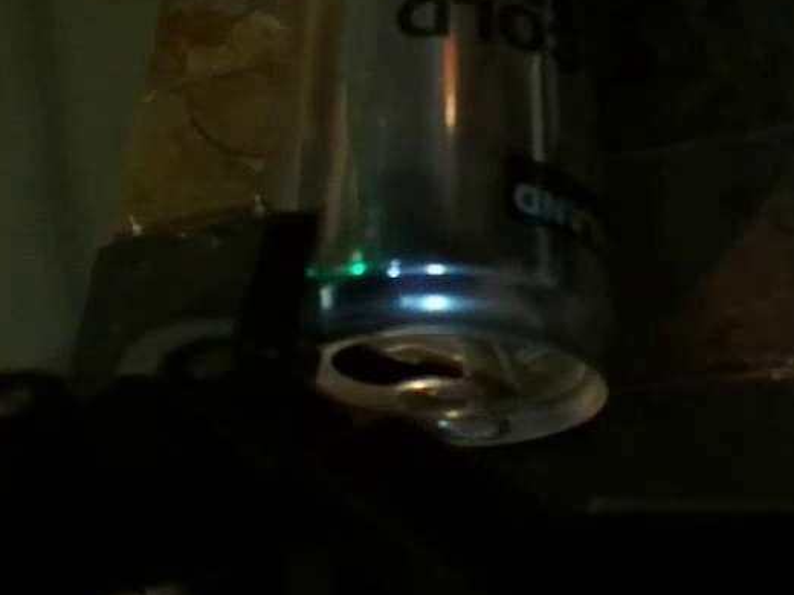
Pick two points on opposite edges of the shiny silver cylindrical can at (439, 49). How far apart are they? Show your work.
True span: about 4.8 cm
Endpoints: (308, 56), (582, 42)
Span in the image = sqrt((582 - 308)^2 + (56 - 42)^2) = 274 px
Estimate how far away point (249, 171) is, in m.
0.272
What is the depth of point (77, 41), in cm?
34.0
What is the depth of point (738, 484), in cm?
19.0
